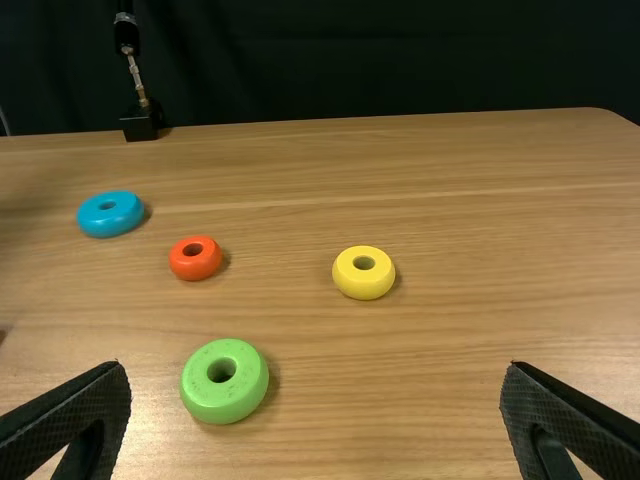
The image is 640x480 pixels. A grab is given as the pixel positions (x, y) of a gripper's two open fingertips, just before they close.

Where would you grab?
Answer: [[319, 276], [406, 282]]

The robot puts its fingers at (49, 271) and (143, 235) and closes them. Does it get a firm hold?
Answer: No

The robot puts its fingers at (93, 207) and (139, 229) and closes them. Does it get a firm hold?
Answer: Yes

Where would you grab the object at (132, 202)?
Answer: [[70, 233], [153, 205]]

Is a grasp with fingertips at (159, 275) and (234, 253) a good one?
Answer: Yes

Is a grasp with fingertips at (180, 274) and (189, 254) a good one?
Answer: No

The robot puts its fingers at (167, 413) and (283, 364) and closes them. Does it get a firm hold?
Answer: Yes

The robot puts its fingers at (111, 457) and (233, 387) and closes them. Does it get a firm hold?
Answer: No

